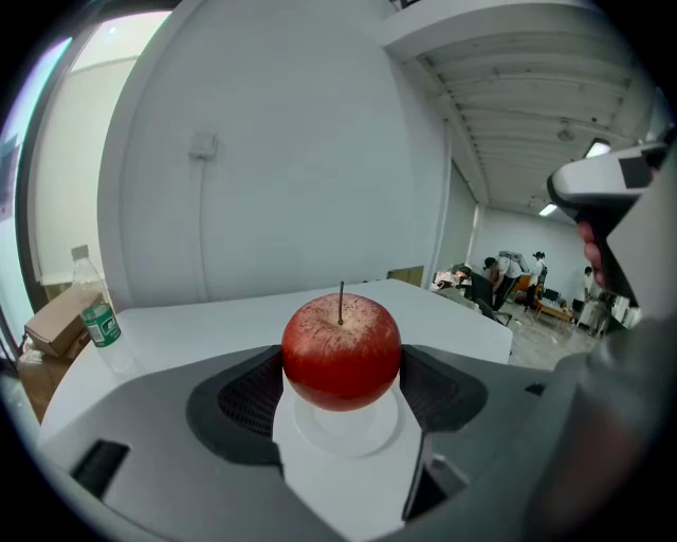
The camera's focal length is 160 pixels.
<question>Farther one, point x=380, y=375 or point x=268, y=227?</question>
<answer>point x=268, y=227</answer>
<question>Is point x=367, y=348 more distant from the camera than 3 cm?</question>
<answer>Yes</answer>
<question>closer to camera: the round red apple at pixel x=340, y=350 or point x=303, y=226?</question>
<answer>round red apple at pixel x=340, y=350</answer>
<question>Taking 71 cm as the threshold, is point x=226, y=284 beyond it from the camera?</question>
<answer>No</answer>
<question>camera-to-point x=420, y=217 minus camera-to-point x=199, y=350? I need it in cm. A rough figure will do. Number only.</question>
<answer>99</answer>
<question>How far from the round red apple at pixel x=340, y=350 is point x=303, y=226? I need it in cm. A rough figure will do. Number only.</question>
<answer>63</answer>
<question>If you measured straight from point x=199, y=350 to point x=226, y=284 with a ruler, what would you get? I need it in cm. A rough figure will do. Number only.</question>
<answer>32</answer>
